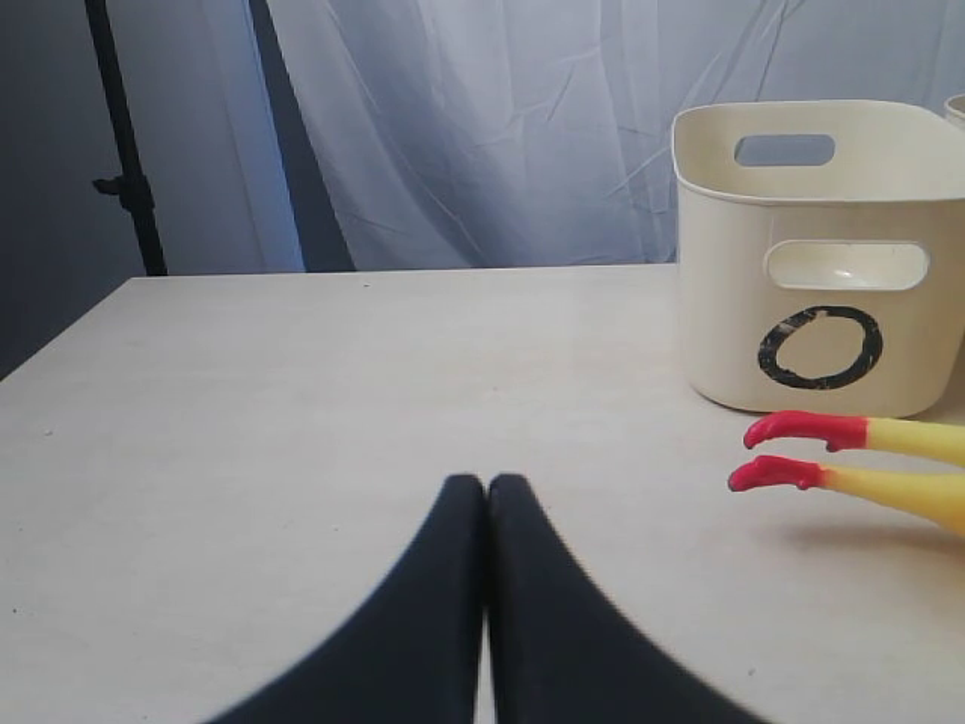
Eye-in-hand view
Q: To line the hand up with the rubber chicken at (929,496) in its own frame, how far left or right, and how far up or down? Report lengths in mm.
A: 208 millimetres right, 125 millimetres down
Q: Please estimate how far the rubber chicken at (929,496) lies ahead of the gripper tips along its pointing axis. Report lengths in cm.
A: 19.9 centimetres
